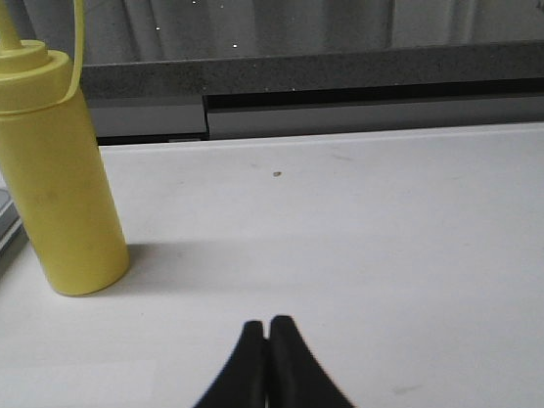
fingertip-to-bottle seen at (49, 176) lateral offset	138 mm to the left
the bottle seen at (49, 176) depth	296 mm
